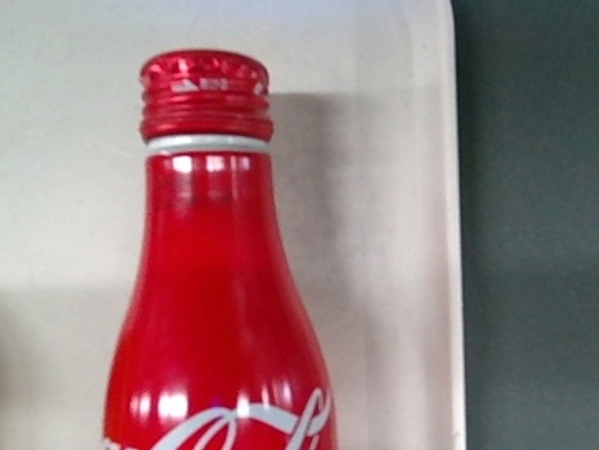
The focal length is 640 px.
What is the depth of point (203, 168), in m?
0.12
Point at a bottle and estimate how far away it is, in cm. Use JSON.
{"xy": [224, 440], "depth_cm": 12.0}
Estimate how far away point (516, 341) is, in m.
0.17
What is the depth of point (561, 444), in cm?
17.5
